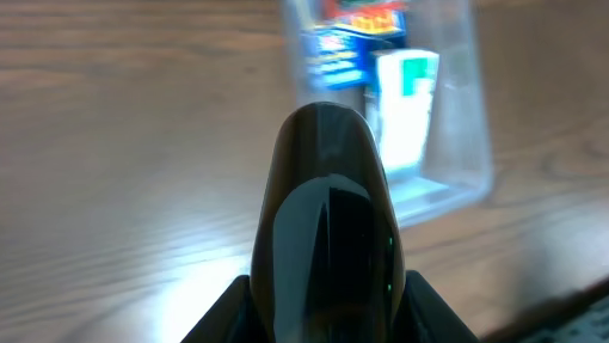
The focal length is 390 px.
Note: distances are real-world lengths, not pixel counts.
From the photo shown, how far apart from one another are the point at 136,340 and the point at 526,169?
0.447 m

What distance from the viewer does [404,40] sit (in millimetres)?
353

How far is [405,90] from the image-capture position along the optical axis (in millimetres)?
329

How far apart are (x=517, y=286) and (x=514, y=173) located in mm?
139

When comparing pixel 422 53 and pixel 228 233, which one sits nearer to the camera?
pixel 422 53

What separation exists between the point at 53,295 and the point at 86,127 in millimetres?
136

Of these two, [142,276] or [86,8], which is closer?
[86,8]

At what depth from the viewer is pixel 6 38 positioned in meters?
0.287

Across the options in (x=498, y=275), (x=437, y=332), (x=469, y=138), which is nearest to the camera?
(x=437, y=332)

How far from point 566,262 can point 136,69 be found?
54.3 cm

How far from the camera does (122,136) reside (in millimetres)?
318

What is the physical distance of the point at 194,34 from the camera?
32.6cm

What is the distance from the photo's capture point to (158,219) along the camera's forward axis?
333 millimetres

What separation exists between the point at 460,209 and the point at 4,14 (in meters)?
0.448

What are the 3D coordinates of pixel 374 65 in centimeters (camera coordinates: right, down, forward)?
(6.0, -9.1, 32.6)

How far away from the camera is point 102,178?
317 mm

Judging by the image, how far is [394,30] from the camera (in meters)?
0.348

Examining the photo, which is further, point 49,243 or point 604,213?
point 604,213

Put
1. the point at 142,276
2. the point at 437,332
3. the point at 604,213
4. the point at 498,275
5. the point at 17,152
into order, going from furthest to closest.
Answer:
the point at 604,213 > the point at 498,275 > the point at 142,276 > the point at 17,152 > the point at 437,332

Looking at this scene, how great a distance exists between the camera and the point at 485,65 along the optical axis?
0.419 m

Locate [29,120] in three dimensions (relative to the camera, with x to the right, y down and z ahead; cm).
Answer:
(-20.8, -3.9, 29.8)

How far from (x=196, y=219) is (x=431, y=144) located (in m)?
0.248

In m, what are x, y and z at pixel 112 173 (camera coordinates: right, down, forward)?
(-0.155, 0.002, 0.319)
